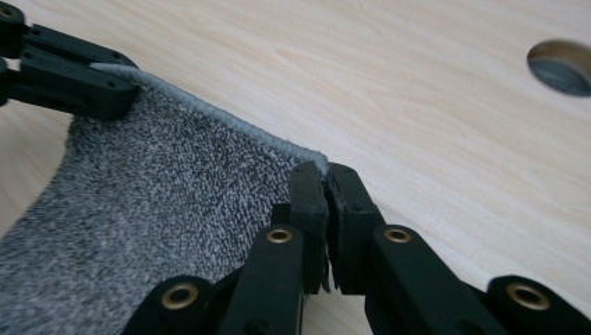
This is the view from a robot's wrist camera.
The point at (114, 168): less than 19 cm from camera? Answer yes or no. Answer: yes
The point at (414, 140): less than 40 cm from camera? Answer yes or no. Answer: yes
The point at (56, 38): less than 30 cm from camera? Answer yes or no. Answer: yes
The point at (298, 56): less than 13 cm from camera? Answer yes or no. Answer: no
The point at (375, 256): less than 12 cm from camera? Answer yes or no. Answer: yes
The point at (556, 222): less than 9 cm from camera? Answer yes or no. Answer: no
